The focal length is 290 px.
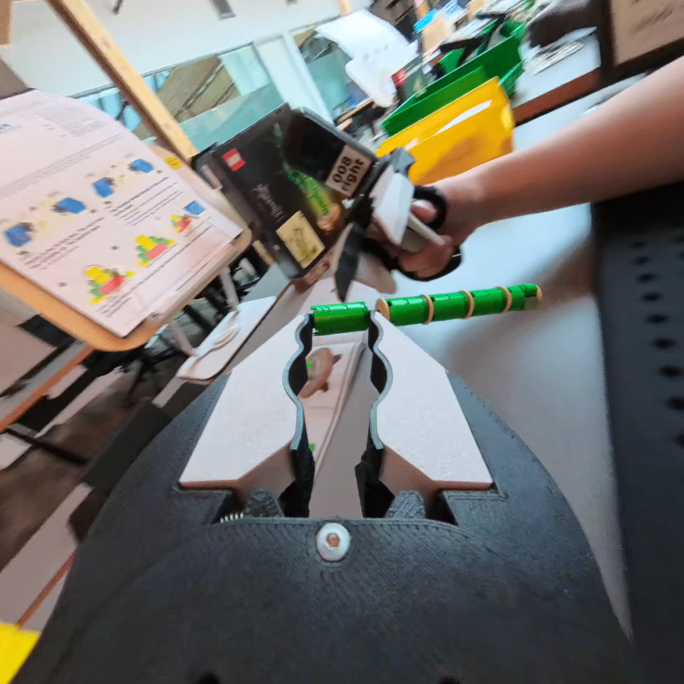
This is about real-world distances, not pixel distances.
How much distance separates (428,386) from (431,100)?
860 mm

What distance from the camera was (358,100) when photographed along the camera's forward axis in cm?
473.2

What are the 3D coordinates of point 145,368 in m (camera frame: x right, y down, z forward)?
(-1.805, 0.240, 2.632)

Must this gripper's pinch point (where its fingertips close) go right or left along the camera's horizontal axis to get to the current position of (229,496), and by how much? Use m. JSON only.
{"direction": "left", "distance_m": 0.024}

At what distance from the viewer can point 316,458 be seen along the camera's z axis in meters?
0.274

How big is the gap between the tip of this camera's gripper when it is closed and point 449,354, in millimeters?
167

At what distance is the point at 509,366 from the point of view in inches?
9.43

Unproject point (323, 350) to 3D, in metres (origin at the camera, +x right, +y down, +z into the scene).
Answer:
(-0.024, 0.011, 0.374)

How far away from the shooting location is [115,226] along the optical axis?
44.1 cm

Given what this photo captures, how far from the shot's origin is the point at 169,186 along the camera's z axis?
501mm

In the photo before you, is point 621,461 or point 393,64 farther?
point 393,64

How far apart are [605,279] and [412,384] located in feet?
0.803

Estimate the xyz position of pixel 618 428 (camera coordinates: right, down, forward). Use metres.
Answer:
(0.159, 0.050, 0.165)

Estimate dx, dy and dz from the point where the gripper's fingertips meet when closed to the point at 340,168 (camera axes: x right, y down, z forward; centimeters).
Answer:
(-0.1, -14.9, 11.8)

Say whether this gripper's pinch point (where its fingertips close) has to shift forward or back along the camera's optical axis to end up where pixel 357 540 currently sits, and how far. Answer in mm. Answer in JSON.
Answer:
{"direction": "back", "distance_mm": 102}

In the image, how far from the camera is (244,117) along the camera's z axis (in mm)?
4957

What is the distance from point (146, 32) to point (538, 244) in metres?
5.846

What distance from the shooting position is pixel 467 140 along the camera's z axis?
0.471m

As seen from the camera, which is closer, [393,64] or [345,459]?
[345,459]

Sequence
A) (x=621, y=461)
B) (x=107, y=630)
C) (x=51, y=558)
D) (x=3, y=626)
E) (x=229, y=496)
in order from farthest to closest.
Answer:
(x=51, y=558) > (x=3, y=626) > (x=621, y=461) > (x=229, y=496) > (x=107, y=630)

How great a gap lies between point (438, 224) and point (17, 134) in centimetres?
61.1

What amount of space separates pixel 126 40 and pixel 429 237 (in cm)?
564.2

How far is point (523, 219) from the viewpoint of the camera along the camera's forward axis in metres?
0.371

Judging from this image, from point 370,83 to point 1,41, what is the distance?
409.2 cm

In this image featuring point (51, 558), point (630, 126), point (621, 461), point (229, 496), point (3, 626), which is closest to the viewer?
point (229, 496)

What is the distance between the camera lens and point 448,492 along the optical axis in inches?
2.44

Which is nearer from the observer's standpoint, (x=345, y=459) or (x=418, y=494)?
(x=418, y=494)
